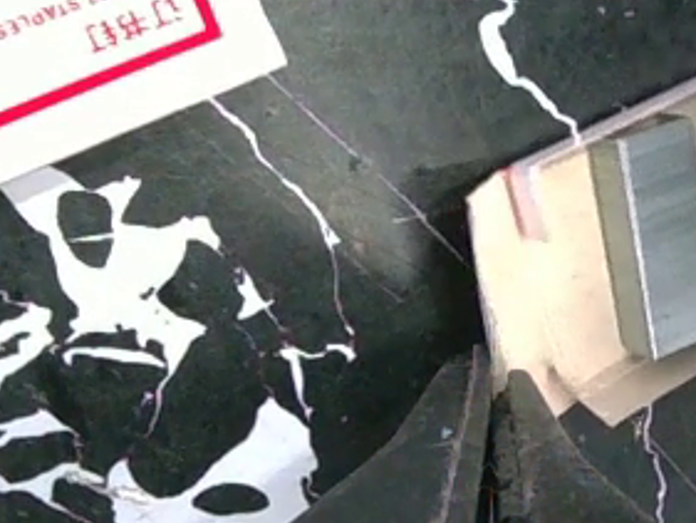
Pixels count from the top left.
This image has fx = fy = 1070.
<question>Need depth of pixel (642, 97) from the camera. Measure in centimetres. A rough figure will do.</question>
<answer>Approximately 15 centimetres</answer>
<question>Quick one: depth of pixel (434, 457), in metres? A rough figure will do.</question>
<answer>Approximately 0.11 metres</answer>
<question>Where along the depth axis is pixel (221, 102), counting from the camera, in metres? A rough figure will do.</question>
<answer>Approximately 0.14 metres</answer>
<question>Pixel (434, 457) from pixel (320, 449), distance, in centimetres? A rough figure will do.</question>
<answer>Approximately 5 centimetres</answer>
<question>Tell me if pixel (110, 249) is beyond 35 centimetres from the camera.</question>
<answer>No</answer>
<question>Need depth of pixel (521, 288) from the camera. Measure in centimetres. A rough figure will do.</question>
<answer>Approximately 15 centimetres</answer>
